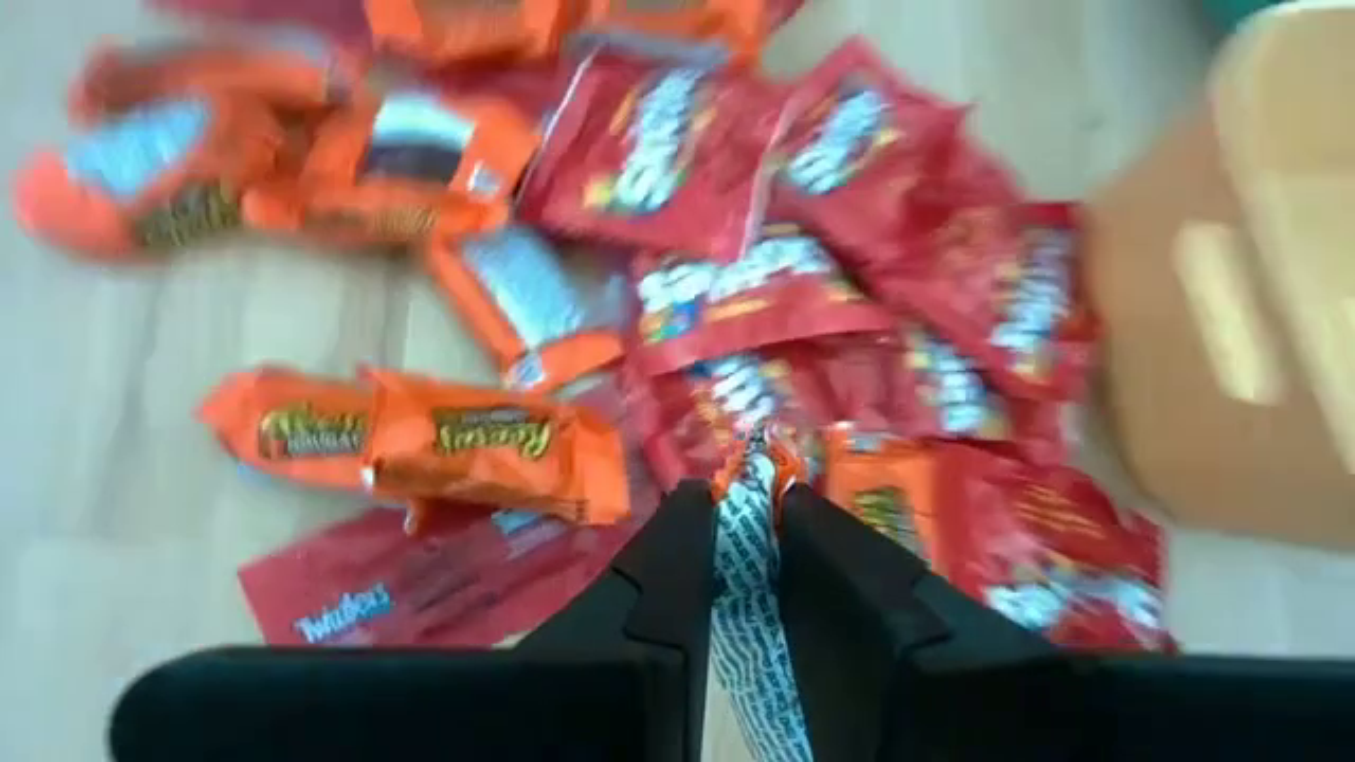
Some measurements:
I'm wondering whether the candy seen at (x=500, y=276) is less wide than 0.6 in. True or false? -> False.
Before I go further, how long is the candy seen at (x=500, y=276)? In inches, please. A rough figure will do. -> About 2 in.
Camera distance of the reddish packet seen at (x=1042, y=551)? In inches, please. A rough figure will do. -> About 8 in.
